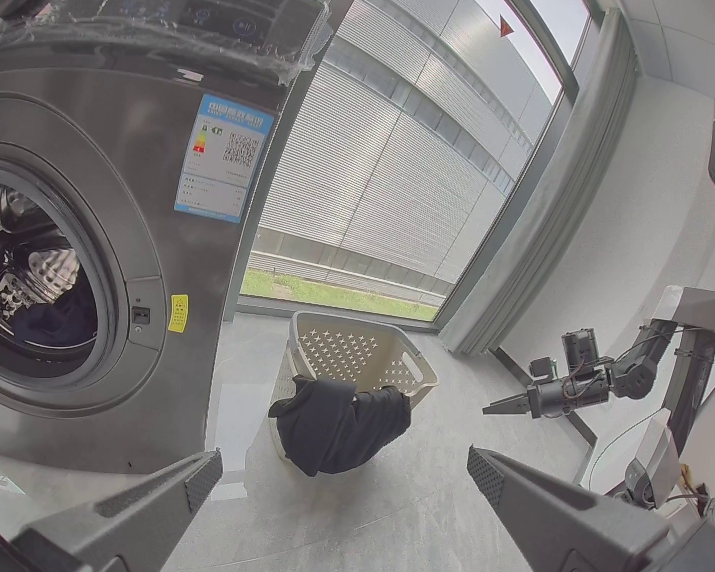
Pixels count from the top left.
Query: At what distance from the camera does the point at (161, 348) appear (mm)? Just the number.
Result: 275
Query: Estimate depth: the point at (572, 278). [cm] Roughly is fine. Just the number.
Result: 163
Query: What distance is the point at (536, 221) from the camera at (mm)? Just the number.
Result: 1359
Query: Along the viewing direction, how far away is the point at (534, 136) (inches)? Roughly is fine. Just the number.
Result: 56
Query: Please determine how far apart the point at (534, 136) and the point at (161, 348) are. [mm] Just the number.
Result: 2090
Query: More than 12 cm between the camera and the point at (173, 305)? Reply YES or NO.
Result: YES
